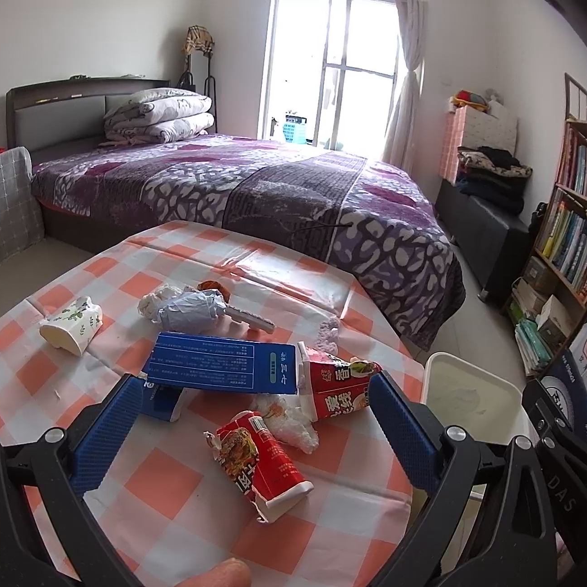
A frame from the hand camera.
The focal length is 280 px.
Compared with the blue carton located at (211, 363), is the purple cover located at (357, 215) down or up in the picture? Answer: Up.
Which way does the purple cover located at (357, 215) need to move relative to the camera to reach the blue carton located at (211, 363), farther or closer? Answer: Closer.
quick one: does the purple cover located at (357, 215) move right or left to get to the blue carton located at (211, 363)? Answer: Left.
